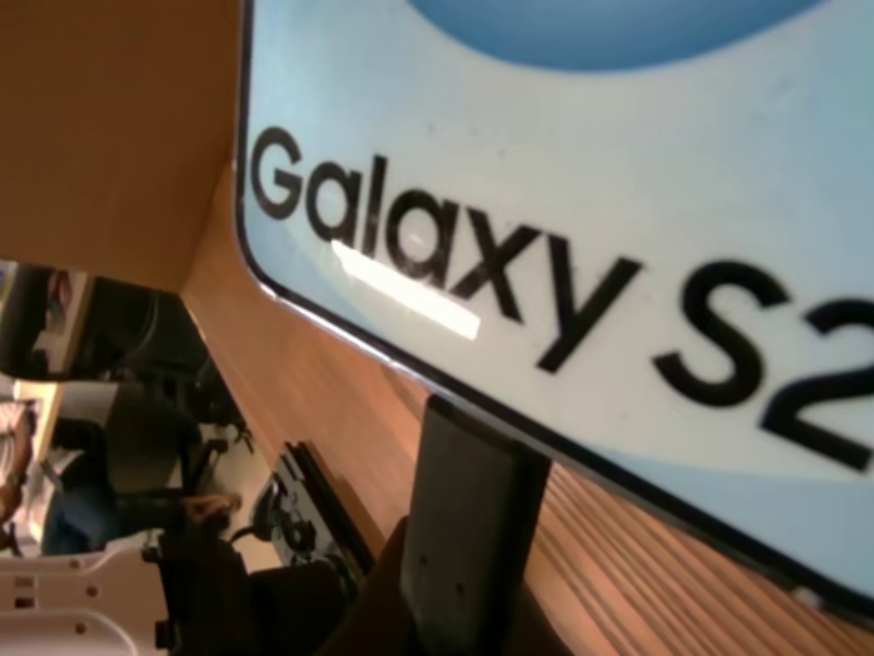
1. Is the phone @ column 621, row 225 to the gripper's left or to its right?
Right
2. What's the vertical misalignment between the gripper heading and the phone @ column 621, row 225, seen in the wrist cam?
Up: 6.1 cm
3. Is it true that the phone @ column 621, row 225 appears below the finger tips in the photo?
No
